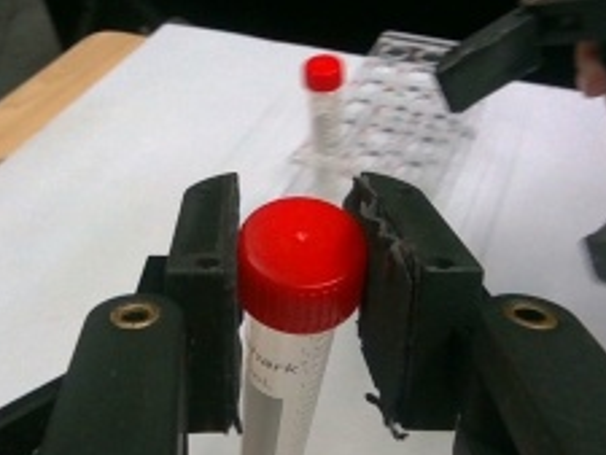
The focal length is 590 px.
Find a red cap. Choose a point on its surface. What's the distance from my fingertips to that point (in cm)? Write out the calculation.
Where the fingertips would meet: at (296, 238), depth ≈ 11.2 cm
Red cap: at (300, 238), depth ≈ 8.6 cm
Forward = object depth - fingertip depth = 8.6 - 11.2 = -2.6 cm
Right of the fingertips ≈ -0.2 cm
Down from the fingertips ≈ -0.2 cm
Total distance = √(forward² + right² + down²) = √((-2.6)² + (-0.2)² + (-0.2)²) = 2.6 cm
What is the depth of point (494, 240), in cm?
36.8
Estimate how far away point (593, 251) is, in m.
0.154
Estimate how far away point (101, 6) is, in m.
1.505
